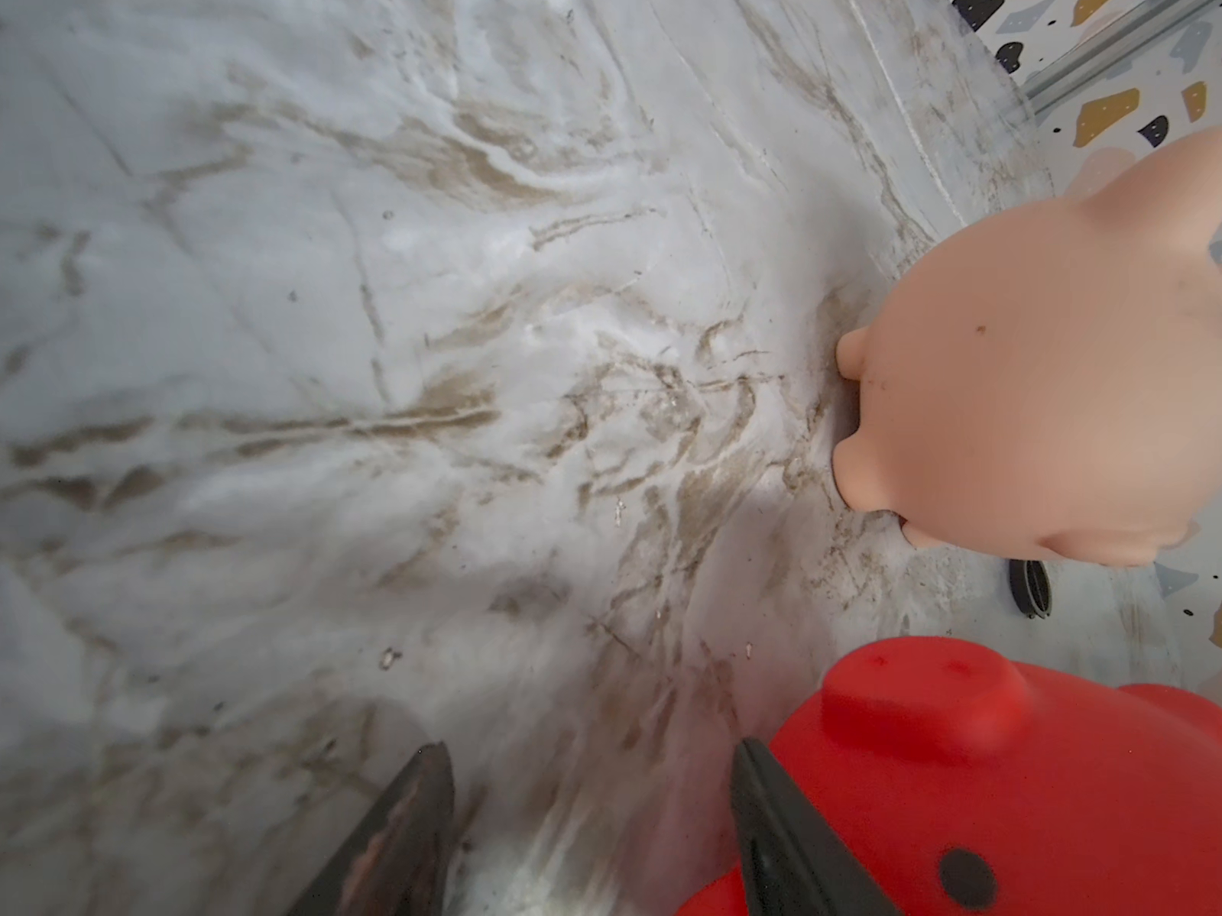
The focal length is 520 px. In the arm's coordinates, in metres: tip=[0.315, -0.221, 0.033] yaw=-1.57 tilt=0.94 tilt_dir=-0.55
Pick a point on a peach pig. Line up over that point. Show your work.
Peach pig: pixel (1054, 373)
Spot straight below the gripper: (543, 749)
Error right in the image ≈ 0.117 m
Error up in the image ≈ 0.087 m
Image right, in the arm's axes = (cos(yaw), sin(yaw)) = (cos(-1.57), sin(-1.57)) = (0.001, -1.000)
Image up, in the arm's axes = (-sin(yaw), cos(yaw)) = (1.000, 0.001)
Move = error right × image right + error up × image up = 0.117 × (0.001, -1.000) + 0.087 × (1.000, 0.001) = (0.087, -0.117) m
Target = tip + move = (0.315, -0.221) + (0.087, -0.117) = (0.402, -0.338) m
Distance to move = √(0.087² + (-0.117)²) = 0.146 m
Lined up already (within 0.02 m)? 0.146 ≥ 0.02, so no
